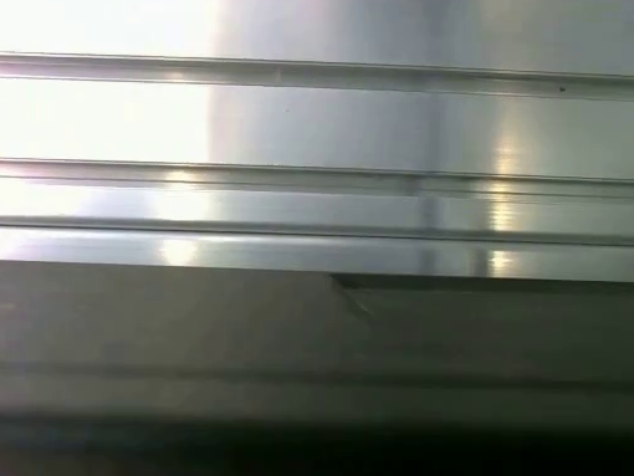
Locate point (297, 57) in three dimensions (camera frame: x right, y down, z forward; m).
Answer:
(-0.007, -0.069, 0.192)

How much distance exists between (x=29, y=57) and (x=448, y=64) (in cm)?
16.3

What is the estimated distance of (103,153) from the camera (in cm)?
20.7

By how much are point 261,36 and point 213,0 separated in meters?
0.023

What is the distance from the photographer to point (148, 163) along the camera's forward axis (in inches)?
8.22

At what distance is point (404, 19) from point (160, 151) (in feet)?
0.362

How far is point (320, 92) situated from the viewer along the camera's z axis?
0.205 m

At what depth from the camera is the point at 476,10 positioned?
0.630ft

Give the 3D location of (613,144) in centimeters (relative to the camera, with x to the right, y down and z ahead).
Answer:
(12.5, -3.9, 20.6)

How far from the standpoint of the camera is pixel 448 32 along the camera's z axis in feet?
0.631

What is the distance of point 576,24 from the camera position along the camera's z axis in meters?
0.193

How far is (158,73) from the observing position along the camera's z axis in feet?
0.641

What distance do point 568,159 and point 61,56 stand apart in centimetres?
20.9

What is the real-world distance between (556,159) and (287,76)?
0.386 feet

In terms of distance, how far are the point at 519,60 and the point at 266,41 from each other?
9.8 cm

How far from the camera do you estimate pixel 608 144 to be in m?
0.207

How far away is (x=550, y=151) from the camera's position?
0.207 meters

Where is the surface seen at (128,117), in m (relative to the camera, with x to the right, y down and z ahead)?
(-0.077, -0.049, 0.204)
